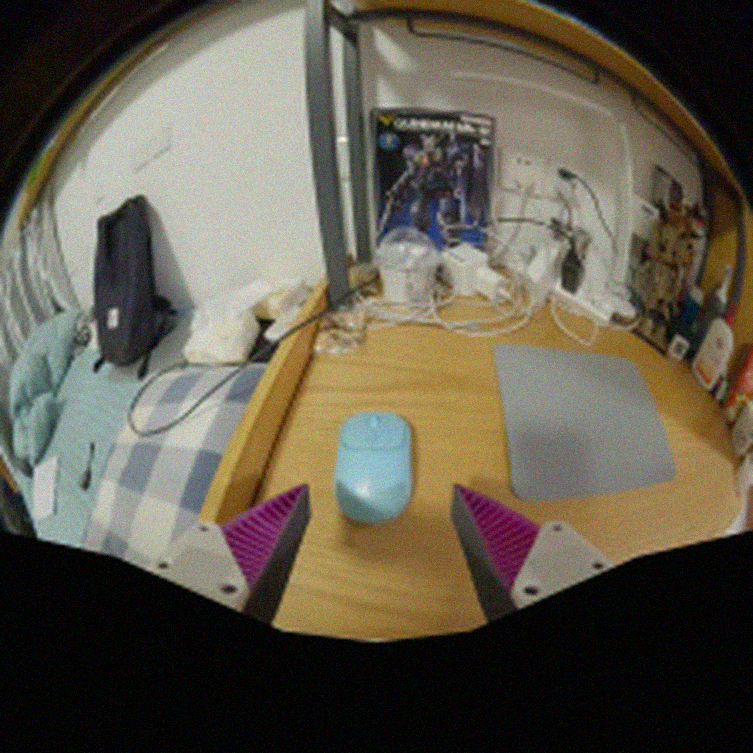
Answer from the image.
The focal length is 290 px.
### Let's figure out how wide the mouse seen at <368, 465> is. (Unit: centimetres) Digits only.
6.2

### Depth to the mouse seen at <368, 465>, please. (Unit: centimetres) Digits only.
23.3

